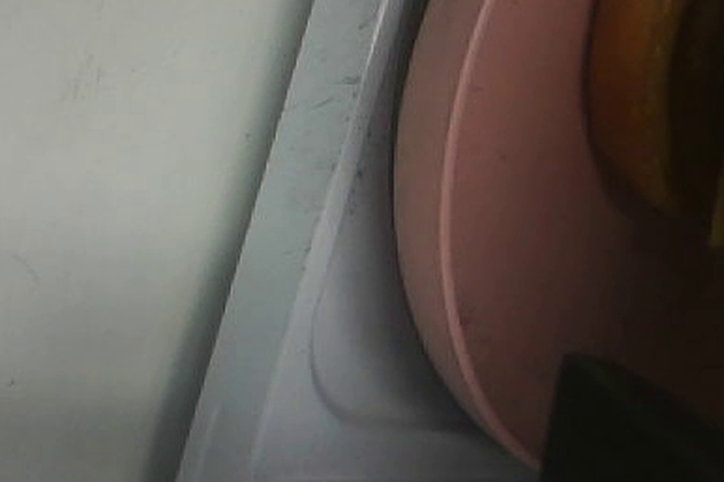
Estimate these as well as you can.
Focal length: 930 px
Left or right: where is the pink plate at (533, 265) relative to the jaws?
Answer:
I'd say right.
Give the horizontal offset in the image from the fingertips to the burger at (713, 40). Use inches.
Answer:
My estimate is 5.1 in right.
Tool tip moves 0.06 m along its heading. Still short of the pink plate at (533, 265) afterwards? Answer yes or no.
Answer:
Yes.
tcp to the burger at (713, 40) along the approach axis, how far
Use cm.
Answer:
14.6 cm from the fingertips.
